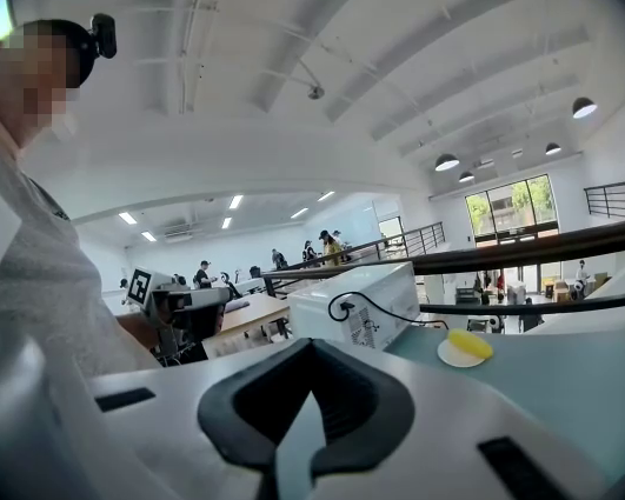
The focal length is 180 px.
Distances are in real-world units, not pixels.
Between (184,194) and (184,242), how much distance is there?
171.40 inches

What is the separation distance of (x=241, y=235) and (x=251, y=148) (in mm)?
4233

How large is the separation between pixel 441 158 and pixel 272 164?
3119mm

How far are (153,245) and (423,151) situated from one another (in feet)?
29.199

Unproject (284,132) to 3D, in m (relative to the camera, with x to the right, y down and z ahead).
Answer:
(-0.485, -1.993, 2.684)

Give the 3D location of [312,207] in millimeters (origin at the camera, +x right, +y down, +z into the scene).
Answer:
(-3, -1462, 6053)

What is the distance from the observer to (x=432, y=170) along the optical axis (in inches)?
220.18

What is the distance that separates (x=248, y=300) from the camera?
6.429ft

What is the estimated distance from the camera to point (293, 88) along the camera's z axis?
2.190 meters

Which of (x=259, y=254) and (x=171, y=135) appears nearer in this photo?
(x=171, y=135)

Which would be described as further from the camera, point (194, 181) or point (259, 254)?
point (259, 254)

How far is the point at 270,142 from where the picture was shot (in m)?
2.528

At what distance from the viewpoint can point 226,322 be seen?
129.5cm

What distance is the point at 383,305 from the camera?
489 mm

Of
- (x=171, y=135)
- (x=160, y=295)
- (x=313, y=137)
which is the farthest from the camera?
(x=313, y=137)

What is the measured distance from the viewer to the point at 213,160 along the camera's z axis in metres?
2.069

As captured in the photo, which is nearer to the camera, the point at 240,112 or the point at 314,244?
the point at 240,112

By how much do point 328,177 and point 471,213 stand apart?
6.072 m

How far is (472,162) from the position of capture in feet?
14.227

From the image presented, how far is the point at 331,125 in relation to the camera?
315.1cm

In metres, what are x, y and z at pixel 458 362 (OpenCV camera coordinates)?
(0.379, 0.296, 0.339)

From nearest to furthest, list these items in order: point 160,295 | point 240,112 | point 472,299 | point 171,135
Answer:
1. point 160,295
2. point 171,135
3. point 240,112
4. point 472,299

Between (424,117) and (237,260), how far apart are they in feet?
22.175
